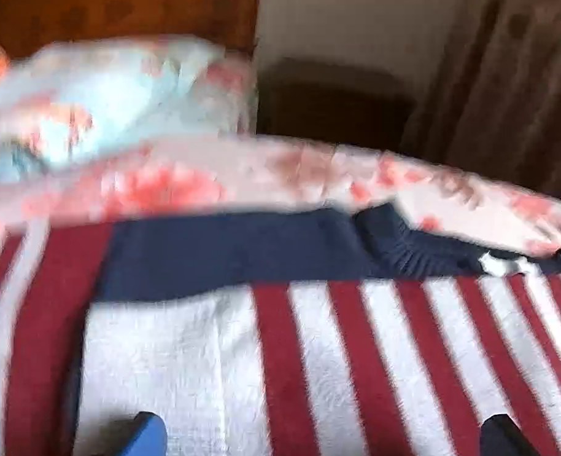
Can you tell if the point at (210,327) is more than 18cm away from the camera?
Answer:
No.
How do the point at (168,443) and the point at (426,130) compare, which is closer to the camera? Tell me briefly.
Answer:
The point at (168,443) is the nearer one.
Estimate the camera's range to the point at (156,311). Roughly is fine. Tell me briefly.
Answer:
Maybe 14cm.
How far does the point at (332,113) lie from the point of view of this shot? Roughly is fine. Tell me briefly.
Answer:
It's roughly 123cm from the lens.
Which is further off, the point at (337,160) or the point at (468,106)? Tell me briefly.
Answer:
Looks like the point at (468,106).
